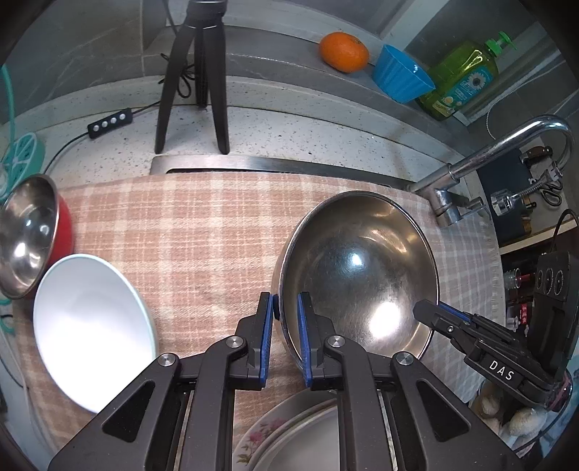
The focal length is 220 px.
The spot at (444, 287) and the spot at (462, 183) differ in depth, and the closer of them is the spot at (444, 287).
The spot at (333, 279) appears at a camera distance of 0.16 m.
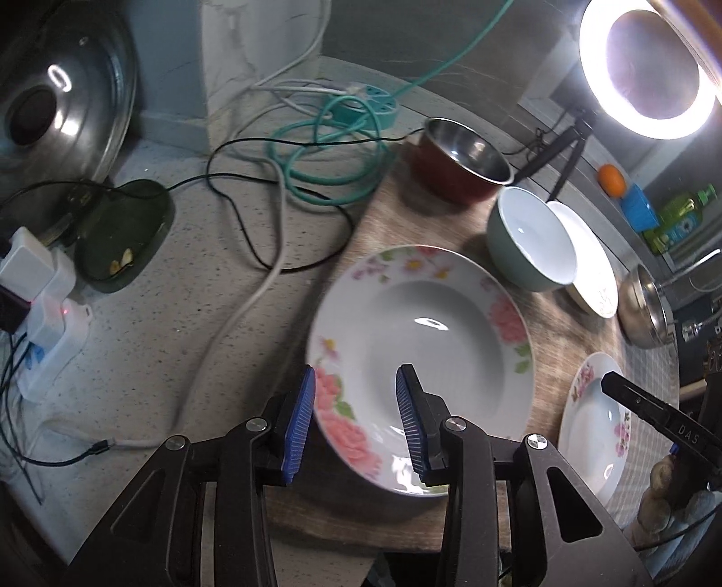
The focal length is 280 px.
The spot at (488, 137) and the spot at (430, 440) differ in depth, and the closer of them is the spot at (430, 440).
The spot at (311, 472) appears at a camera distance of 0.16 m.
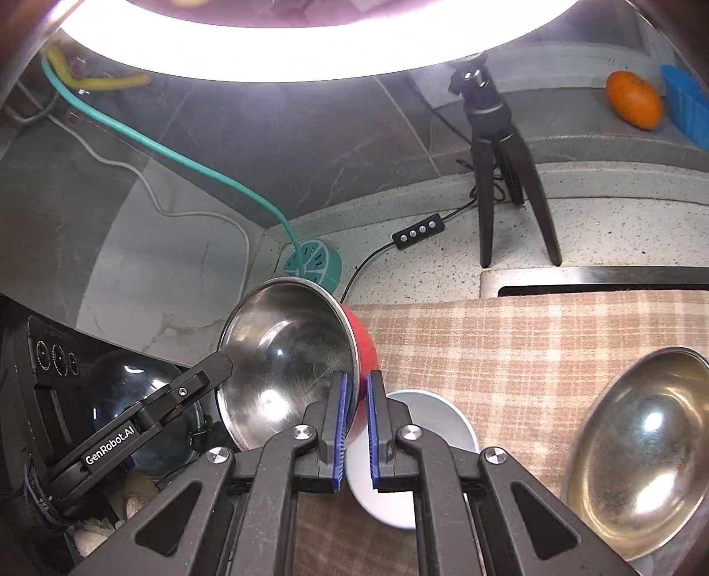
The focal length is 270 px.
The spot at (394, 437) and the spot at (582, 386) differ in depth, and the closer of them is the spot at (394, 437).
The spot at (407, 329) appears at a camera distance of 0.28 m.
